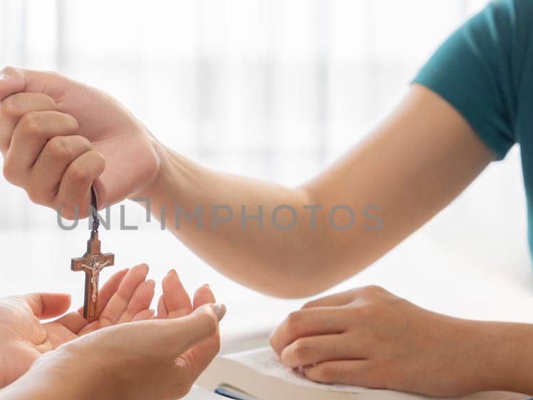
Prompt: Camera distance of the wooden crucifix at <93, 266> (centimeters)?
Response: The depth is 83.0 centimetres.

Prompt: Camera distance of the spot at pixel <54, 130> (centimeters)?
Response: The depth is 78.2 centimetres.

Prompt: Camera distance of the spot at pixel <308, 202> (centimeters)?
Response: The depth is 105.8 centimetres.

Prompt: Camera distance of the spot at pixel <53, 306> (centimeters)?
Response: The depth is 85.1 centimetres.

Prompt: Camera distance of the spot at pixel <62, 163> (centimeters)?
Response: The depth is 78.2 centimetres.

Prompt: What distance is there between the spot at pixel <62, 163> and the wooden crucifix at <93, 266> (centimeters)?
Response: About 8.0 centimetres, straight-line.

Prompt: Give an estimate of the distance between the spot at pixel <53, 306> and the spot at pixel <54, 130>. Report lengths in centimeters.
Response: Best guess: 13.0 centimetres.

